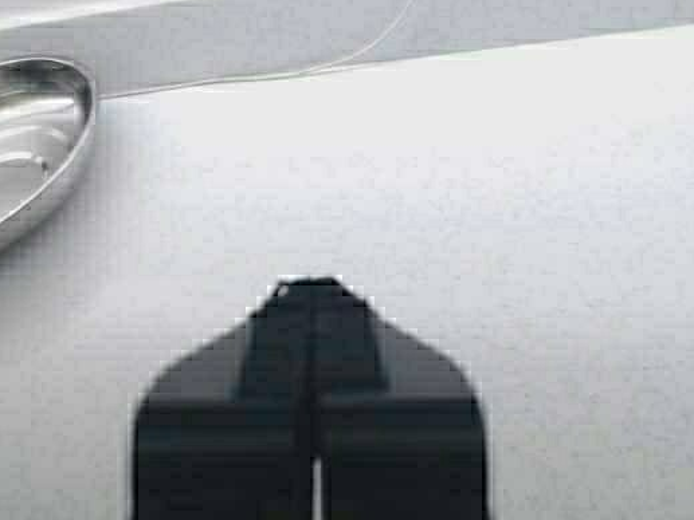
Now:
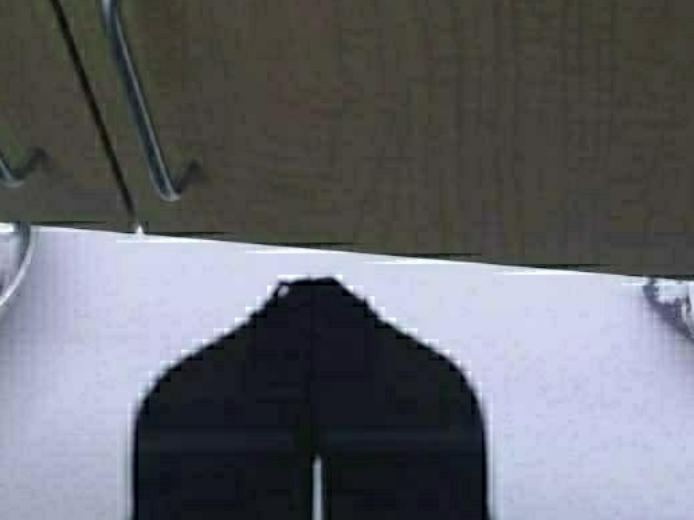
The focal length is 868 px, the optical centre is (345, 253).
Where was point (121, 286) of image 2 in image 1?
[192, 146]
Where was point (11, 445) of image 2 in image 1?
[93, 300]
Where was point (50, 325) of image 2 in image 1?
[124, 191]
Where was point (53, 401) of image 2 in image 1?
[131, 256]
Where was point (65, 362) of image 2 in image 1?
[141, 221]
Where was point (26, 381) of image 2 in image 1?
[104, 243]
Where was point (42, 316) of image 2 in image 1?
[116, 185]
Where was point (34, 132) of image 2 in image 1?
out of view
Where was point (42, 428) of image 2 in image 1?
[122, 281]
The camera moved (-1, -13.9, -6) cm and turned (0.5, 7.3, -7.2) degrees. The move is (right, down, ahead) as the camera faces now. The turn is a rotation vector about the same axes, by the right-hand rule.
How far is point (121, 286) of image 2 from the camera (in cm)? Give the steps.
Match in image 1: (192, 146)
Lens distortion: small
With the camera's turn undone = (192, 146) rotated by (-0.5, -7.3, 7.2) degrees = (90, 125)
Shift in y = 125 - 286 = -161 px
Pixels from centre = 125 - 253 = -128 px
Depth = (focal length × move down - pixels from centre × move ahead) / shift = (868 × (-13.9) - (-128) × (-6)) / (-161) = (-12065.2 - 768) / (-161) = -12833.2 / (-161) = 79.7 cm
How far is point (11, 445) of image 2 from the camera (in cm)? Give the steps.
Match in image 1: (93, 300)
Lens distortion: small
With the camera's turn undone = (93, 300) rotated by (-0.5, -7.3, 7.2) degrees = (-37, 269)
Shift in y = 269 - 445 = -176 px
Pixels from centre = 269 - 253 = 16 px
Depth = (focal length × move down - pixels from centre × move ahead) / shift = (868 × (-13.9) - 16 × (-6)) / (-176) = (-12065.2 - (-96)) / (-176) = -11969.2 / (-176) = 68.0 cm
